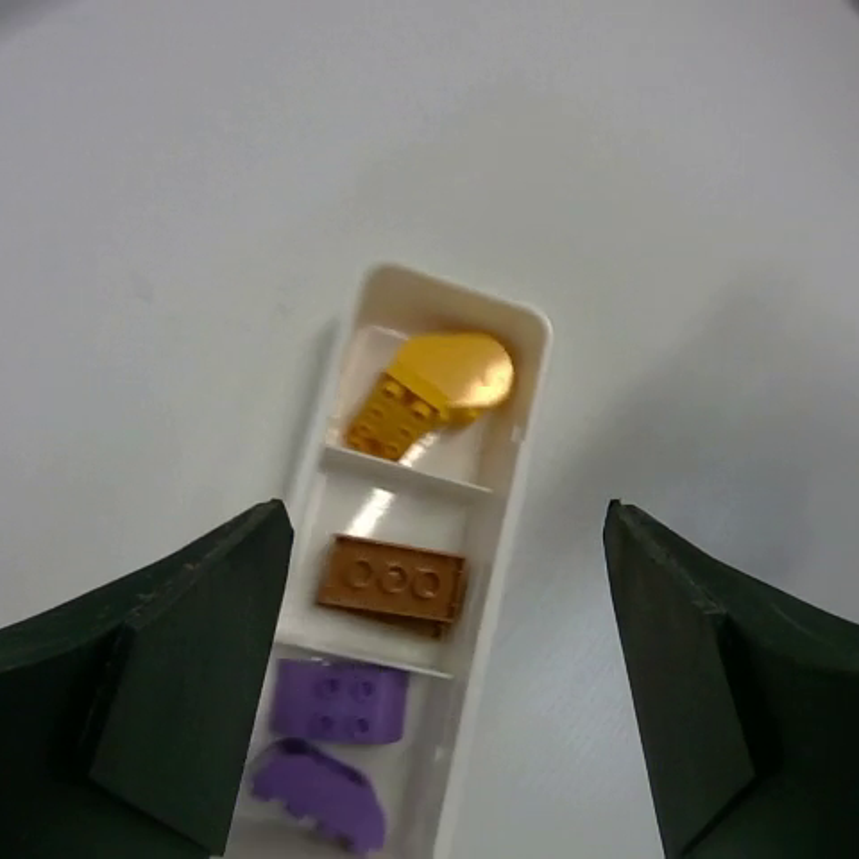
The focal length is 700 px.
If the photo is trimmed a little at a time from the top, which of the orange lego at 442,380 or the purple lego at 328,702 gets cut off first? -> the orange lego
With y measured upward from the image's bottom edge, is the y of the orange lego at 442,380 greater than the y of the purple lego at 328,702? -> yes
